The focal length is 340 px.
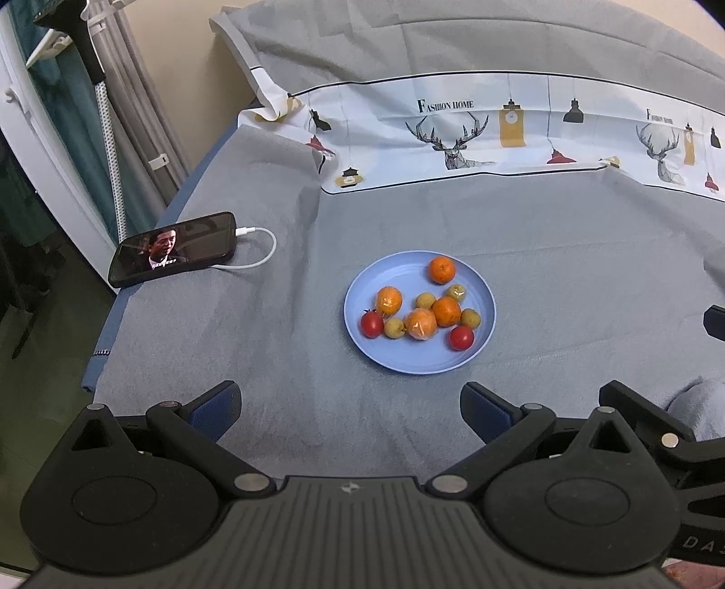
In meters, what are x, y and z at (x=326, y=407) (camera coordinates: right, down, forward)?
(-0.031, 0.122, 0.377)

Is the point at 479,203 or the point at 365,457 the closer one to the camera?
the point at 365,457

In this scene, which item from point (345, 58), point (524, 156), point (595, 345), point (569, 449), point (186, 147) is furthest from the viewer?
point (186, 147)

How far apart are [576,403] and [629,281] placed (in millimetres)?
252

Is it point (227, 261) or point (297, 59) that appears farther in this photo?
point (297, 59)

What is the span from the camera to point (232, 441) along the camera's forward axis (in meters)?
0.271

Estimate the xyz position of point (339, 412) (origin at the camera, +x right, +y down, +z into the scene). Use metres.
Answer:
(-0.016, 0.126, 0.374)

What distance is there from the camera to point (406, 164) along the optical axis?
673mm

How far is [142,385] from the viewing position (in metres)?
0.251

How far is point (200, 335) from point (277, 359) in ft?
0.328

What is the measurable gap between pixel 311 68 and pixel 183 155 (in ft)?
1.905

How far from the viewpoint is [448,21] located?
0.487m

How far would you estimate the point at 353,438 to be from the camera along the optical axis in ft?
1.169

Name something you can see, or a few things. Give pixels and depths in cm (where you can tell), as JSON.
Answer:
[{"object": "phone", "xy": [174, 254], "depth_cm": 33.2}, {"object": "white cable", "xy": [274, 243]}, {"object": "blue plate", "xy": [421, 363], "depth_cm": 39.8}, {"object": "printed white cloth", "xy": [498, 132], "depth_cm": 64.3}]

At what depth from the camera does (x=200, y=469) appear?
0.209 ft

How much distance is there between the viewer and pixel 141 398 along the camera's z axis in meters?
0.244

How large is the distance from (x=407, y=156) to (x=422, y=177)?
0.270 ft

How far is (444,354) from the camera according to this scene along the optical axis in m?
0.400
